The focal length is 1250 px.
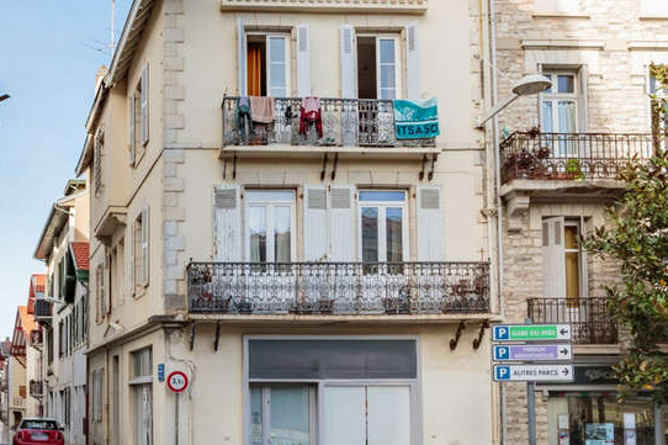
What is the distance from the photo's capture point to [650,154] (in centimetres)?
2450

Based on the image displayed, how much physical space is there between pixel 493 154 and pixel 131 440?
37.5 feet

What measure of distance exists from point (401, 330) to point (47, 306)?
41.3 metres

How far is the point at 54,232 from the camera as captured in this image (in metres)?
61.0

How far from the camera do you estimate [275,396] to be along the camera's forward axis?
23583 millimetres

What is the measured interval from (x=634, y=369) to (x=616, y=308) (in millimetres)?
1095

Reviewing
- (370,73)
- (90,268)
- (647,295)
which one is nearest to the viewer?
(647,295)

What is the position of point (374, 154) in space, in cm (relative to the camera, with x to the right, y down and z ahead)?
(74, -128, 2357)

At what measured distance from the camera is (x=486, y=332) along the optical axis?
2394cm

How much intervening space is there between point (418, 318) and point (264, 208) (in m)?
3.54

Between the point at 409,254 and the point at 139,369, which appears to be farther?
the point at 139,369

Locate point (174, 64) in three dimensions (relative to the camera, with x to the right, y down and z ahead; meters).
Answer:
(-3.03, -2.99, 23.46)

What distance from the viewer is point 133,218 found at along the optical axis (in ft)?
93.9

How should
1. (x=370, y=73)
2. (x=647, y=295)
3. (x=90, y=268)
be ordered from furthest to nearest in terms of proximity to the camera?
(x=90, y=268) > (x=370, y=73) > (x=647, y=295)

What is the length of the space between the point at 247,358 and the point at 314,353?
1275mm

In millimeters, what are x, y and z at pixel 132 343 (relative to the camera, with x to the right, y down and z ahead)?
(-4759, 2846, 29457)

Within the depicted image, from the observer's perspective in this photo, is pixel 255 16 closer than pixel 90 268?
Yes

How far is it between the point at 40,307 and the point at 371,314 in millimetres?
42468

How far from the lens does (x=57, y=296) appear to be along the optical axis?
5993 cm

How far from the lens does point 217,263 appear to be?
23007 millimetres

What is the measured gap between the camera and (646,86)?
81.7ft

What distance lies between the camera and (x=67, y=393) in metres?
53.5

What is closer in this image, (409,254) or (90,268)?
(409,254)
